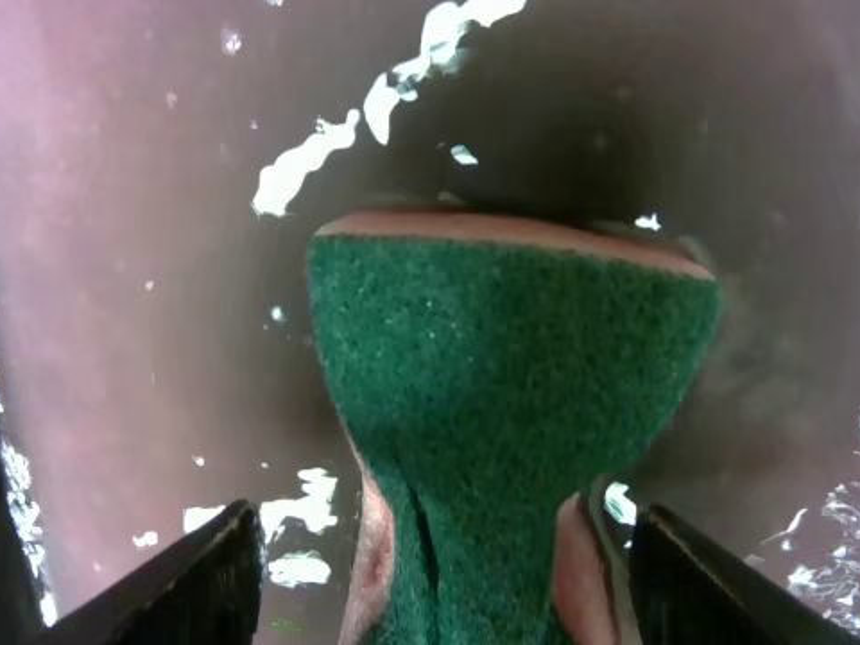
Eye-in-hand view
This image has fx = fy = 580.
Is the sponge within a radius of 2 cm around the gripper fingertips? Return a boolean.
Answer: False
